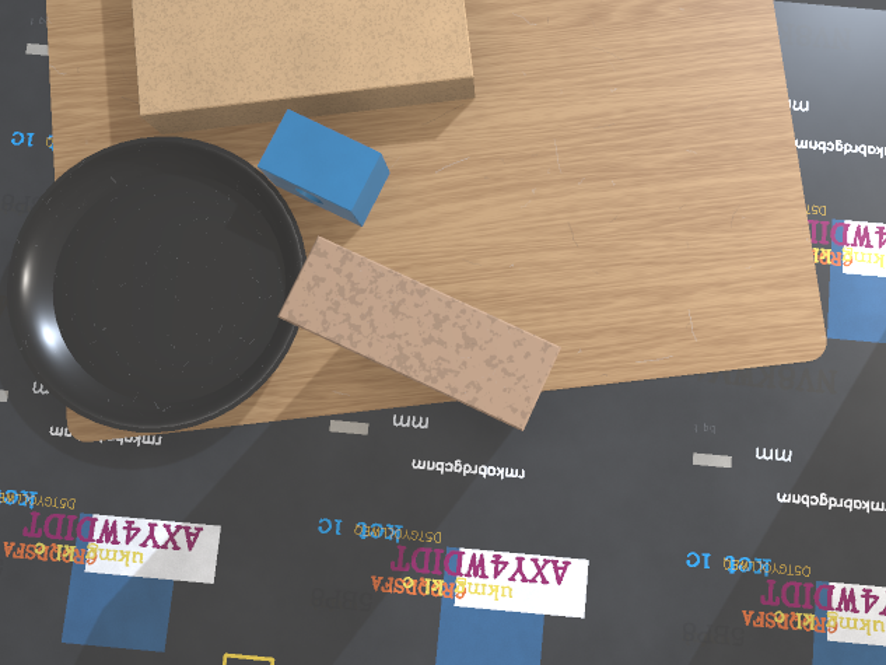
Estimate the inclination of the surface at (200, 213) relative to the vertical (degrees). around 90 deg
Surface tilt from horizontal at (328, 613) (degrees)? around 0 deg
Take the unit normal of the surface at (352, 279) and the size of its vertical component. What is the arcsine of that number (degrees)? around 90 deg
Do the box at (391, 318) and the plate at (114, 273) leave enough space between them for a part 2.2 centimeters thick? yes
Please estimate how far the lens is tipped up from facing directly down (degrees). around 7 deg
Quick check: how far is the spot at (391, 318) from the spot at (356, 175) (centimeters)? around 19.4 centimeters
